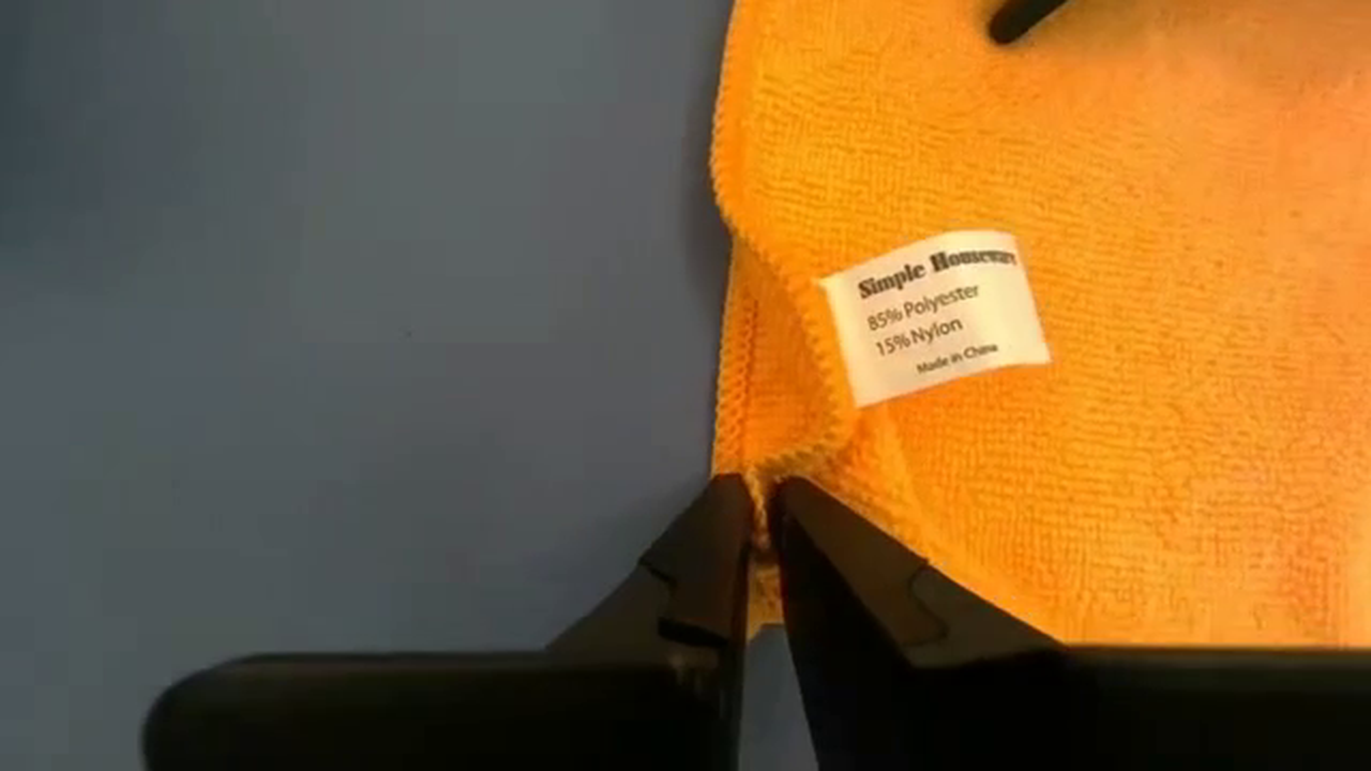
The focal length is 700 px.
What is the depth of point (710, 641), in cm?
6.1
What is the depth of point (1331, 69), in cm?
14.9
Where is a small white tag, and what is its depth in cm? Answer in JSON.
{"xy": [939, 318], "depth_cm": 11.3}
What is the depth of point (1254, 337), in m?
0.136
